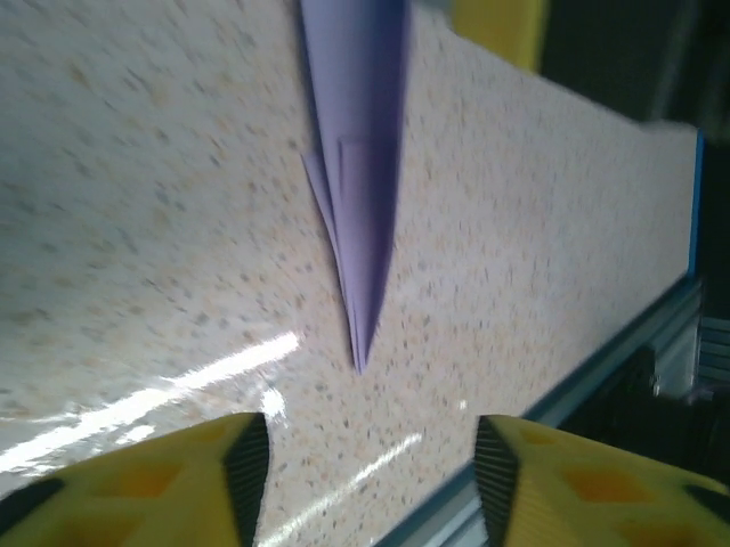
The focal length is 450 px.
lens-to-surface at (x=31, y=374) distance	11.9 cm.
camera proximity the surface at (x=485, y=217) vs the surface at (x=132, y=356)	The surface at (x=132, y=356).
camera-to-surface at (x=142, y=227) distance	13.3 cm.
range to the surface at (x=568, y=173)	30.9 cm.
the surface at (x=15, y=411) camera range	11.8 cm.
